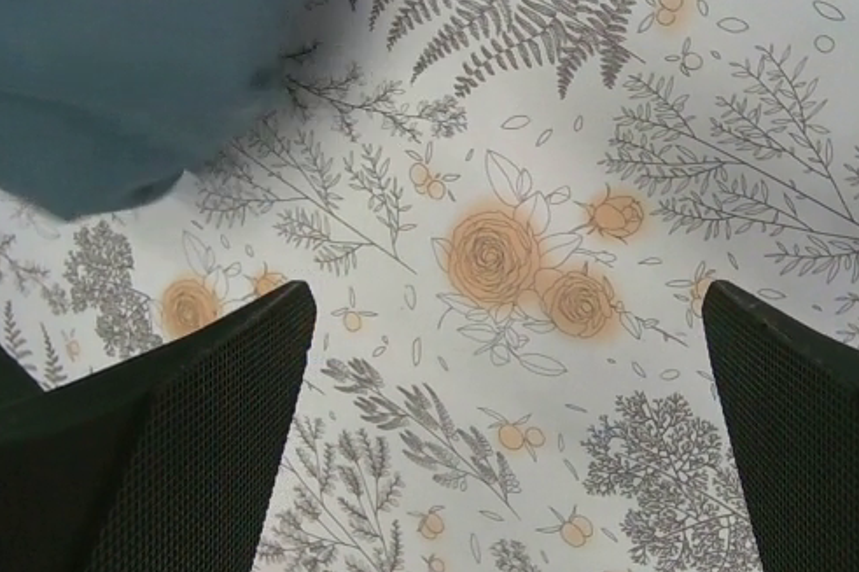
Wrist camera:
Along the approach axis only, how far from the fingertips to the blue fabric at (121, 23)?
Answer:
9.8 centimeters.
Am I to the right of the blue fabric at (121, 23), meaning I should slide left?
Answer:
Yep
